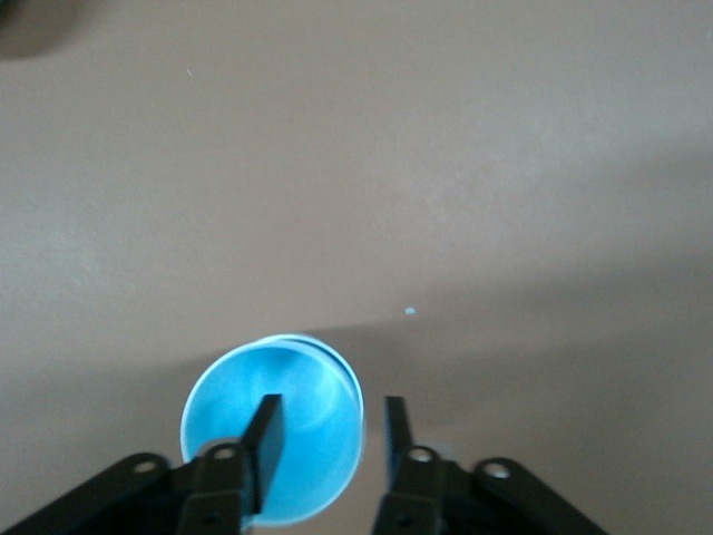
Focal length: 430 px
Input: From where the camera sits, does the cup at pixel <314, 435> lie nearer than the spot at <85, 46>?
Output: Yep
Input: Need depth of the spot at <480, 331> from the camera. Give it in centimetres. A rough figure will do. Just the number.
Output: 31
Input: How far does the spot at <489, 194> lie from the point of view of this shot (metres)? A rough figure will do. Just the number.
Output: 0.31
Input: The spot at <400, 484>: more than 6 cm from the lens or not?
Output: Yep
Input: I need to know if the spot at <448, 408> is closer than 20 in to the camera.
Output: Yep
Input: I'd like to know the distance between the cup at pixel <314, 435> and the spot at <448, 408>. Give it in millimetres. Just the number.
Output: 123
